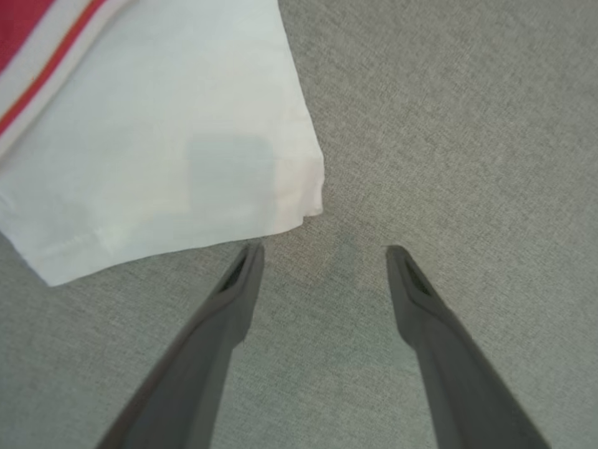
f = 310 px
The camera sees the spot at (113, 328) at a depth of 0.146 m.
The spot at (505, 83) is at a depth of 0.147 m.
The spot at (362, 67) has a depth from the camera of 0.136 m.
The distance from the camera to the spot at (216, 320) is 0.077 m.
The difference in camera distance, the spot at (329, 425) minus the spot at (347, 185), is 0.025 m.
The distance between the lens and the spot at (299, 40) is 0.130 m.
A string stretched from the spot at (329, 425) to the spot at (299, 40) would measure 0.196 m.
